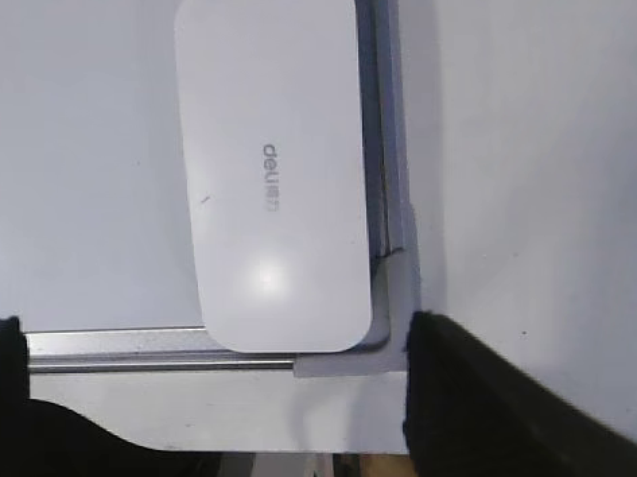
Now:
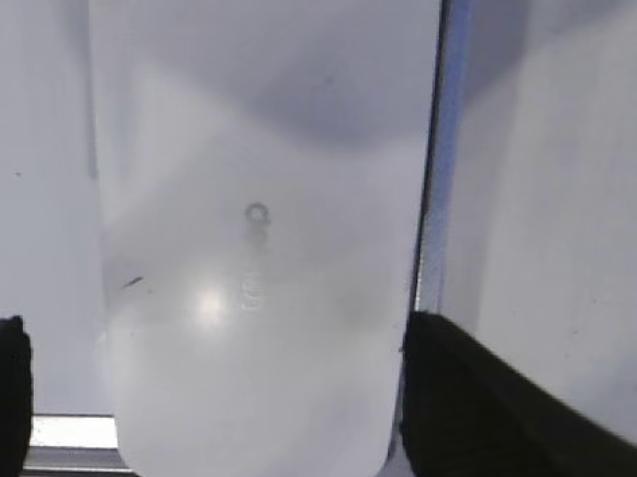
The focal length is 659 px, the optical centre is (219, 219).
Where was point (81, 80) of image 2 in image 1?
[172, 109]
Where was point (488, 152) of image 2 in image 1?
[430, 132]
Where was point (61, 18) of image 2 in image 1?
[159, 74]
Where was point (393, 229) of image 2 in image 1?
[354, 164]
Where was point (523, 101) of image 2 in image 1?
[447, 96]
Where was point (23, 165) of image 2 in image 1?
[139, 165]
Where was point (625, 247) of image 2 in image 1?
[539, 189]
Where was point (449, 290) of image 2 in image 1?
[421, 230]
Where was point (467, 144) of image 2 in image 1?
[416, 128]
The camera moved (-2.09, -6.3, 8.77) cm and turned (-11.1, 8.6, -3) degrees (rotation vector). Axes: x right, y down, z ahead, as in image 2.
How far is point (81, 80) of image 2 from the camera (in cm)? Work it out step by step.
In image 1: (172, 109)
Lens distortion: small
With the camera's turn undone = (172, 109) rotated by (11.1, -8.6, 3) degrees = (75, -38)
Disparity in y = -38 - 80 = -118 px
Pixels from centre = -38 - 219 = -257 px
Depth = (focal length · move down - pixels from centre · move ahead) / disparity = (659 · (-6.3) - (-257) · 8.77) / (-118) = (-4151.7 - (-2253.89)) / (-118) = -1897.81 / (-118) = 16.1 cm
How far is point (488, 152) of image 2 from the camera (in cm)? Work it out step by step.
In image 1: (430, 132)
Lens distortion: small
With the camera's turn undone = (430, 132) rotated by (11.1, -8.6, 3) degrees = (339, 12)
Disparity in x = 339 - 488 = -149 px
Pixels from centre = 339 - 219 = 120 px
Depth = (focal length · move right - pixels from centre · move ahead) / disparity = (659 · (-2.09) - 120 · 8.77) / (-149) = (-1377.31 - 1052.4) / (-149) = -2429.71 / (-149) = 16.3 cm
